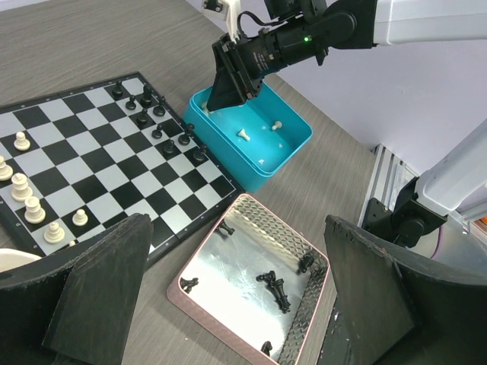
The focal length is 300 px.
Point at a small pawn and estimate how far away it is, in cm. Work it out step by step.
Pixel: (23, 144)
Edges: (16, 134), (25, 150)
Size in the image = sqrt((25 - 16)**2 + (150 - 134)**2) = 18 px
Real size ~ 2.1 cm
Distance from the camera = focal length * real size / size in the image = 300 * 2.1 / 18 = 35.0 cm
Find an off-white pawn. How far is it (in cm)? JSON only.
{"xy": [34, 214], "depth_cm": 32.0}
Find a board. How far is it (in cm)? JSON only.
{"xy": [92, 160], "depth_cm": 39.4}
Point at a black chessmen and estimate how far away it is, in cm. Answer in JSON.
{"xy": [131, 106], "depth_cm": 46.1}
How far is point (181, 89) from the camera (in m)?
0.560
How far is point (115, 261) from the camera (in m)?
0.105
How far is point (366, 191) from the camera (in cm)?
65.6
